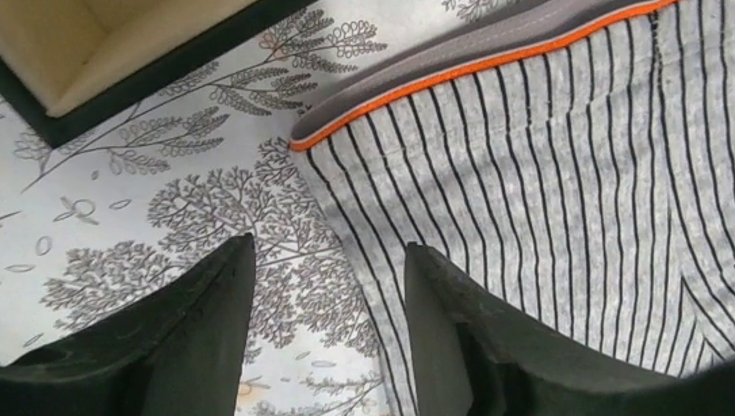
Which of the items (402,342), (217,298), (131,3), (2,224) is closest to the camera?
(217,298)

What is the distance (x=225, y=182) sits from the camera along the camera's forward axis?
176mm

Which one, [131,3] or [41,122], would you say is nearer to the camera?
[41,122]

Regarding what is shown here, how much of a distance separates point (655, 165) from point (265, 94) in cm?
13.4

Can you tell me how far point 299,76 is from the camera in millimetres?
161

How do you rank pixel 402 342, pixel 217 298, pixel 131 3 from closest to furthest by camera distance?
pixel 217 298
pixel 131 3
pixel 402 342

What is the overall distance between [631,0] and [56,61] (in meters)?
0.15

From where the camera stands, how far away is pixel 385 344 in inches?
8.94

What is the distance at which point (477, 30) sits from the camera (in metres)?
0.16

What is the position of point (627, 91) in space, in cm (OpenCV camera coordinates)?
(8.1, -3.6, 18.3)

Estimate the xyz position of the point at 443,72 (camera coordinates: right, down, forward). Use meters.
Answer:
(0.021, -0.038, 0.163)

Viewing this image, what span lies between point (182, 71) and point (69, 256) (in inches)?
4.09

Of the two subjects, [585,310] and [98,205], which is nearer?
[98,205]

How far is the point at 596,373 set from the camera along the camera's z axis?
6.8 cm

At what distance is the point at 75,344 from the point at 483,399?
0.183 feet

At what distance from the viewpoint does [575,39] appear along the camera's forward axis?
0.17 meters

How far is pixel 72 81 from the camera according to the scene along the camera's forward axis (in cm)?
11.2

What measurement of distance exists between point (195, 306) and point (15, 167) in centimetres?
10.3

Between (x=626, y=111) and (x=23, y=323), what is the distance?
0.21m

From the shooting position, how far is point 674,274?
233 millimetres

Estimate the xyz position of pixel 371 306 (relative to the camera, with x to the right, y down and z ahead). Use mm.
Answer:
(1, 36, 215)

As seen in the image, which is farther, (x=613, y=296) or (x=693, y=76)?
(x=613, y=296)

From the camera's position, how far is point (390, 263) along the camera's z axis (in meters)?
0.20
